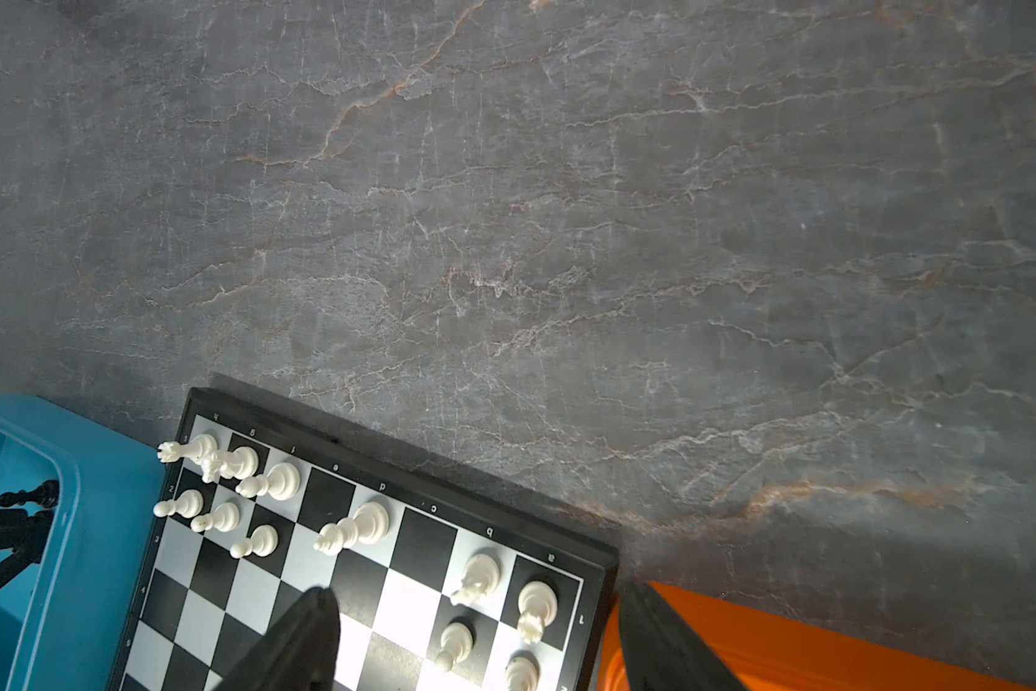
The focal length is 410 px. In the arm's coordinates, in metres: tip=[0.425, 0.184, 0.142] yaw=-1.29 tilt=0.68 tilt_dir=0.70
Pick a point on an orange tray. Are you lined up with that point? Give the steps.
Orange tray: pixel (841, 688)
Spot straight below the gripper: (549, 508)
Offset right in the image ≈ 0.100 m
Offset up in the image ≈ -0.041 m
Image right, in the arm's axes = (cos(yaw), sin(yaw)) = (cos(-1.29), sin(-1.29)) = (0.277, -0.961)
Image up, in the arm's axes = (-sin(yaw), cos(yaw)) = (0.961, 0.277)
Move = offset right × image right + offset up × image up = 0.100 × (0.277, -0.961) + (-0.041) × (0.961, 0.277) = (-0.012, -0.107) m
New position = tip + move = (0.425, 0.184) + (-0.012, -0.107) = (0.413, 0.077) m
Length of the move = √((-0.012)² + (-0.107)²) = 0.108 m
Lined up (within 0.02 m)? 0.108 ≥ 0.02, so no
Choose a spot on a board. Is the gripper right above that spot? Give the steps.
Board: pixel (208, 600)
Spot straight below the gripper: (549, 508)
Offset right in the image ≈ -0.206 m
Offset up in the image ≈ -0.058 m
Image right, in the arm's axes = (cos(yaw), sin(yaw)) = (cos(-1.29), sin(-1.29)) = (0.277, -0.961)
Image up, in the arm's axes = (-sin(yaw), cos(yaw)) = (0.961, 0.277)
Move = offset right × image right + offset up × image up = -0.206 × (0.277, -0.961) + (-0.058) × (0.961, 0.277) = (-0.113, 0.182) m
New position = tip + move = (0.425, 0.184) + (-0.113, 0.182) = (0.312, 0.366) m
Length of the move = √((-0.113)² + 0.182²) = 0.214 m
Lined up (within 0.02 m)? 0.214 ≥ 0.02, so no
